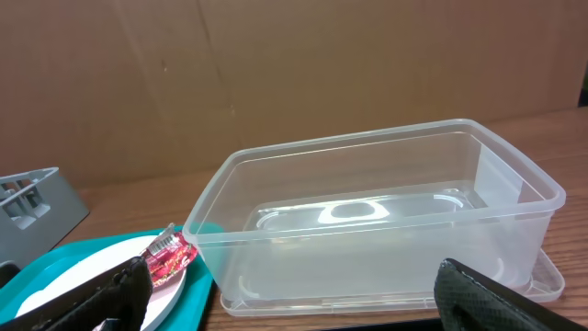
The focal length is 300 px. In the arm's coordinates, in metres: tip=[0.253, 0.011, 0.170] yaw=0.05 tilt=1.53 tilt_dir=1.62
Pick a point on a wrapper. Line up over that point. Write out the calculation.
Wrapper: at (167, 257)
Going straight down, the gripper lands: below the image
Offset right in the image ≈ -0.182 m
Offset up in the image ≈ 0.197 m
Image right, in the arm's axes = (cos(yaw), sin(yaw)) = (cos(0.05), sin(0.05)) = (0.999, 0.050)
Image up, in the arm's axes = (-sin(yaw), cos(yaw)) = (-0.050, 0.999)
Move = offset right × image right + offset up × image up = -0.182 × (0.999, 0.050) + 0.197 × (-0.050, 0.999) = (-0.192, 0.188) m
New position = tip + move = (0.253, 0.011) + (-0.192, 0.188) = (0.061, 0.199) m
Length of the move = √((-0.192)² + 0.188²) = 0.269 m
Lined up before the move (within 0.02 m)? 0.269 ≥ 0.02, so no
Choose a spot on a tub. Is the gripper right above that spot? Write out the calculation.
Tub: at (367, 231)
Going straight down, the gripper lands: below the image
Offset right in the image ≈ 0.044 m
Offset up in the image ≈ 0.123 m
Image right, in the arm's axes = (cos(yaw), sin(yaw)) = (cos(0.05), sin(0.05)) = (0.999, 0.050)
Image up, in the arm's axes = (-sin(yaw), cos(yaw)) = (-0.050, 0.999)
Move = offset right × image right + offset up × image up = 0.044 × (0.999, 0.050) + 0.123 × (-0.050, 0.999) = (0.038, 0.125) m
New position = tip + move = (0.253, 0.011) + (0.038, 0.125) = (0.291, 0.136) m
Length of the move = √(0.038² + 0.125²) = 0.131 m
Lined up (within 0.02 m)? 0.131 ≥ 0.02, so no
